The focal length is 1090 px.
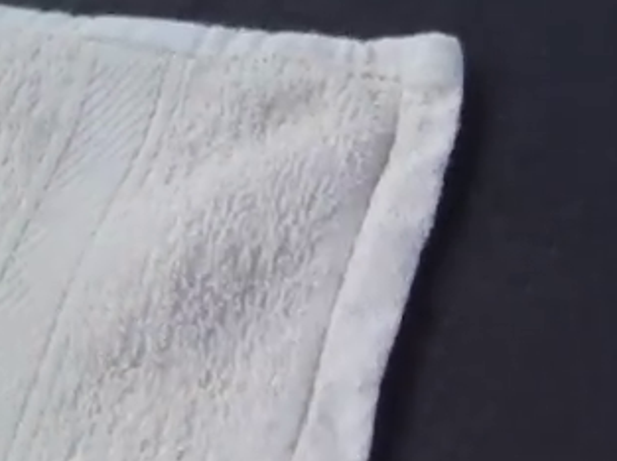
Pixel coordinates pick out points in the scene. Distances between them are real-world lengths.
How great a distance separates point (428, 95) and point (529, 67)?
27 mm

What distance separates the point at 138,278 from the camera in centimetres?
22.6

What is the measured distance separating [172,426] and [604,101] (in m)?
0.118

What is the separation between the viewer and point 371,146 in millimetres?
233

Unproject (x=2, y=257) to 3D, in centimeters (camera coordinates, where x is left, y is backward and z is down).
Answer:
(6.9, -23.7, 0.5)

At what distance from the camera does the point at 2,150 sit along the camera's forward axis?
0.251m

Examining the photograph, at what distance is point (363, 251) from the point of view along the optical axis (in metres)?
0.222

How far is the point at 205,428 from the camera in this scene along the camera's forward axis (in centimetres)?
21.1

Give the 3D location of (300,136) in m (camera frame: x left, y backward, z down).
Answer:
(0.002, -0.238, -0.021)

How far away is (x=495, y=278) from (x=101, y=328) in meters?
0.082

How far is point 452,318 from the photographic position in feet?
0.712

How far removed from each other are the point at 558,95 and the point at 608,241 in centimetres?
3.8

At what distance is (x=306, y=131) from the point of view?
239mm

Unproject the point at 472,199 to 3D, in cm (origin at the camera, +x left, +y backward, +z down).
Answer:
(-3.5, -22.9, -0.7)

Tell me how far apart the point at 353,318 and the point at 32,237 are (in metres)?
0.077

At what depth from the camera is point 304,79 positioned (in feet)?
0.812

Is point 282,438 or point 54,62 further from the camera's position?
point 54,62

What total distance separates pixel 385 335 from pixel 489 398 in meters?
0.024

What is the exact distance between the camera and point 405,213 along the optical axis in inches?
8.78

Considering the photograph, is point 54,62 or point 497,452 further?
point 54,62
